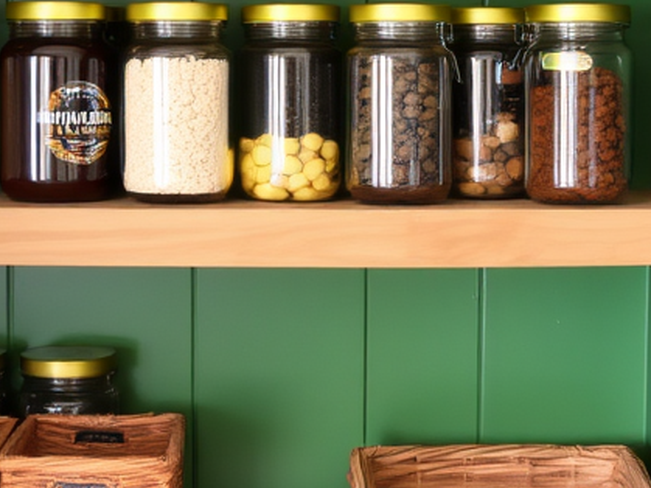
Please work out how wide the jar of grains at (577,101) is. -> 7.7 centimetres
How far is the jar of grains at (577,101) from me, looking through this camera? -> 162.2 centimetres
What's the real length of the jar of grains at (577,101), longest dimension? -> 15.0 centimetres
